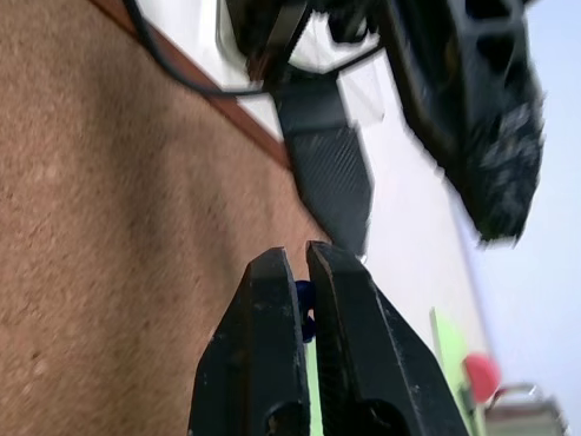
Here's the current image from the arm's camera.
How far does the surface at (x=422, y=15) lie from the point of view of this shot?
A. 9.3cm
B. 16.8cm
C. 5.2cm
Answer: A. 9.3cm
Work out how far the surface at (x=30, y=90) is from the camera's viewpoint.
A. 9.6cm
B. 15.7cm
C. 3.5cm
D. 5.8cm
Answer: B. 15.7cm
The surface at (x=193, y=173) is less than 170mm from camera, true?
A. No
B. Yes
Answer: A. No
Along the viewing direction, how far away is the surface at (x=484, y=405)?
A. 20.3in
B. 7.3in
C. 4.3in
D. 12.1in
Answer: A. 20.3in
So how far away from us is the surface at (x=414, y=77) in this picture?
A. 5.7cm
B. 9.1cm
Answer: B. 9.1cm
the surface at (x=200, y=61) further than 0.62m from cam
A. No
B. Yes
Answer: A. No
